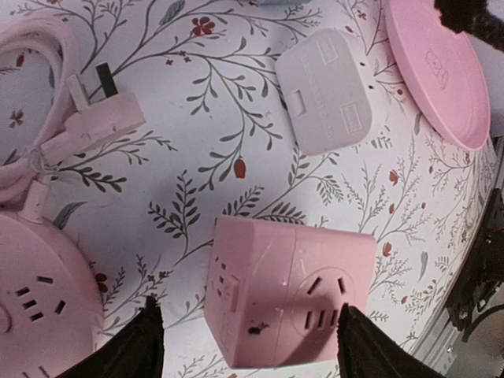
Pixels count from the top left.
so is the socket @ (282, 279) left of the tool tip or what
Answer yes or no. no
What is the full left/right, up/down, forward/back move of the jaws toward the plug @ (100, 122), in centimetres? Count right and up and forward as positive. [-6.0, 7.0, 3.3]
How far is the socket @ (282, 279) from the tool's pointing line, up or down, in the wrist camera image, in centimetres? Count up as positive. 1.9
